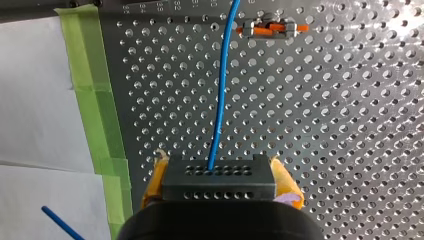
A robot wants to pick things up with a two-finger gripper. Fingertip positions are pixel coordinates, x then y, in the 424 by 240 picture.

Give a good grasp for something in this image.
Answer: [[269, 54], [272, 3]]

